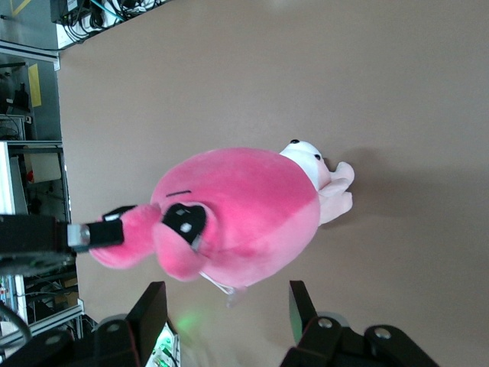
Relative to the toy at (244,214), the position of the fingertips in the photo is lower.
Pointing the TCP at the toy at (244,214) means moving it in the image up.
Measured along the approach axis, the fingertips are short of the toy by 0.083 m.
